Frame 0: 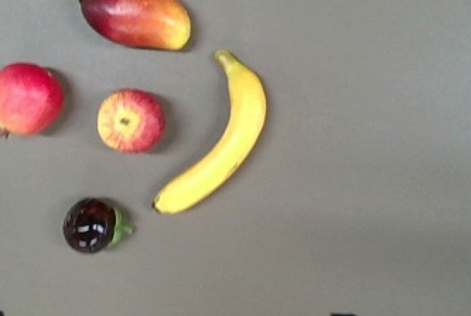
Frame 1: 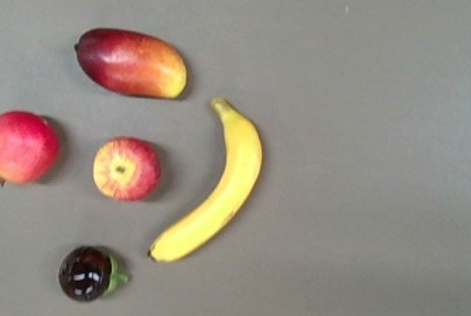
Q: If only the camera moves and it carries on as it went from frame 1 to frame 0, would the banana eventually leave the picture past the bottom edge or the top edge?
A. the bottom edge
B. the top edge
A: B
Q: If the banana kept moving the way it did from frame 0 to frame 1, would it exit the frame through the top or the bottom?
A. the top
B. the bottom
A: B
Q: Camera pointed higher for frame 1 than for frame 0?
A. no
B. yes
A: B
